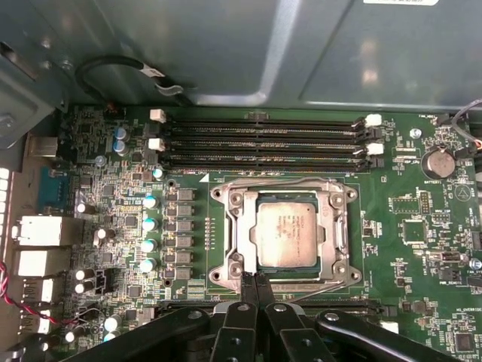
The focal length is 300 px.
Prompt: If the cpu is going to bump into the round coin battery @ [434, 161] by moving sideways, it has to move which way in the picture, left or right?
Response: Right

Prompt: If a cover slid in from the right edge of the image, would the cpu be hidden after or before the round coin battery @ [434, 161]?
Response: After

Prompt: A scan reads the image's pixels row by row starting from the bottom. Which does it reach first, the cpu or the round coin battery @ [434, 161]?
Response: The cpu

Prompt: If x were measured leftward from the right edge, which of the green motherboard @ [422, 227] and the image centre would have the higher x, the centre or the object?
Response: The centre

